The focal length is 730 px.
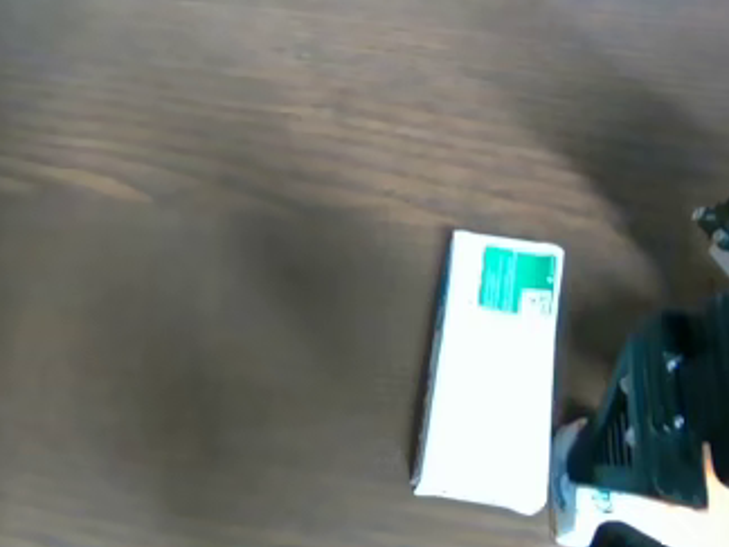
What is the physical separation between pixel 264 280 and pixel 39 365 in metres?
0.114

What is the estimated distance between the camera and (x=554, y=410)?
14.02 inches

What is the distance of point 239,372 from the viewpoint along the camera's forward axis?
333 millimetres

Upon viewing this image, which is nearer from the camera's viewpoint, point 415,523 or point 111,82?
point 415,523

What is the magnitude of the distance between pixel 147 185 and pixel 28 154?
0.066 m

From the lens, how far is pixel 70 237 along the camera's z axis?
0.346 meters

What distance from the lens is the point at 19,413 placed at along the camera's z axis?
30.4 cm

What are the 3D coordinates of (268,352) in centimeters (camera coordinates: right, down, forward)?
(-4.6, 3.7, 34.1)

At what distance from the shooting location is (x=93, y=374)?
1.045 ft

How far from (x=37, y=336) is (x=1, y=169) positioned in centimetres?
9.6

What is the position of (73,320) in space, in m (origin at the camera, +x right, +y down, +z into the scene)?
(-0.138, 0.022, 0.328)

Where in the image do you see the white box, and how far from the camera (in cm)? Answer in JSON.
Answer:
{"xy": [493, 370], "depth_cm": 32.8}

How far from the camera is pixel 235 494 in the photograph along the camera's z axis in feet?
1.015

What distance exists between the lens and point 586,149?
0.426 m

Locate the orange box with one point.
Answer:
(680, 527)

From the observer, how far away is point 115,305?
13.20 inches

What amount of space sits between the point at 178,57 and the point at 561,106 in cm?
21.6

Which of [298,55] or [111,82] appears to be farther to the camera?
[298,55]

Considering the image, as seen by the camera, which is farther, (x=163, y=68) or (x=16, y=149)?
(x=163, y=68)
